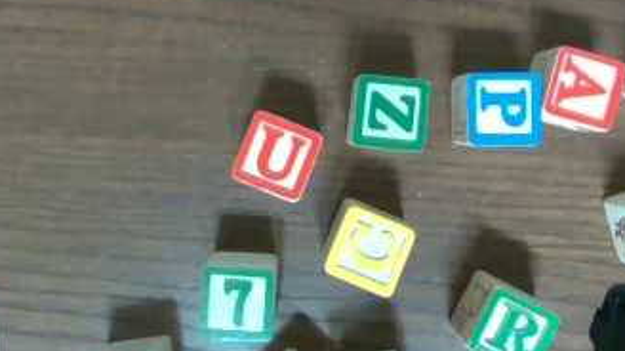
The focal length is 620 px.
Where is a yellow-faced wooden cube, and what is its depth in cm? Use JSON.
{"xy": [370, 241], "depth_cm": 25.3}
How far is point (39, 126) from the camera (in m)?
0.289
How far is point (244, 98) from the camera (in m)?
0.288
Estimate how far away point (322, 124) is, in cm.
28.6
